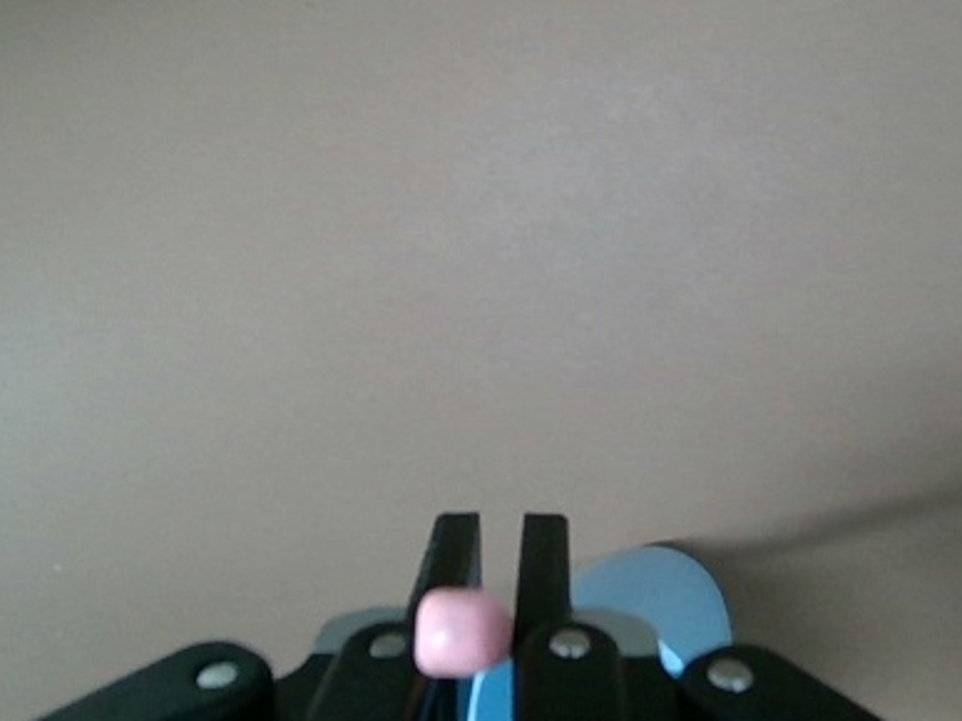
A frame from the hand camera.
<question>how far away is the pink chopstick from the camera in this shot
Report lengths in centimetres. Roughly is fine.</question>
<answer>12</answer>
